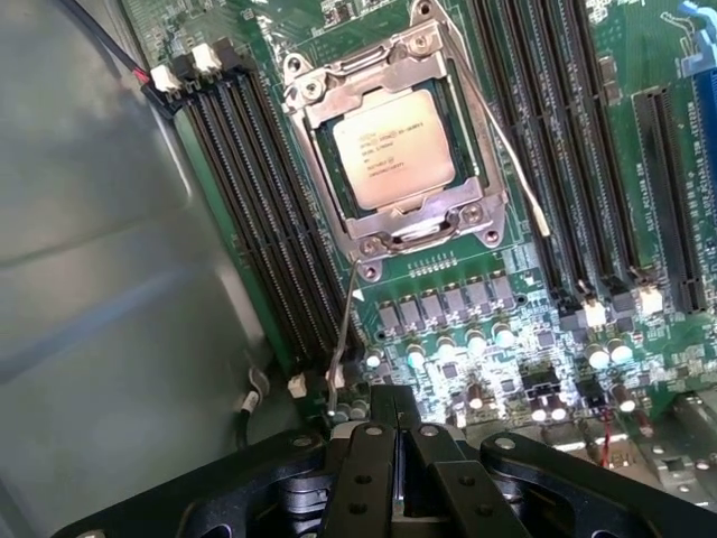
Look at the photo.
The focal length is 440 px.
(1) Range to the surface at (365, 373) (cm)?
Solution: 22.2 cm
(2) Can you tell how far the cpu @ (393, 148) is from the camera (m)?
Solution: 0.178 m
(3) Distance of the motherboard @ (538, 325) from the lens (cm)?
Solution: 19.8 cm
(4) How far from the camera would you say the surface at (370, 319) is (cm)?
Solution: 21.2 cm
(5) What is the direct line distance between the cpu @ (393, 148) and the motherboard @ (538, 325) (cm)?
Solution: 10.2 cm
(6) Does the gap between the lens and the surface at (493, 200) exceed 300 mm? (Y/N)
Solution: N
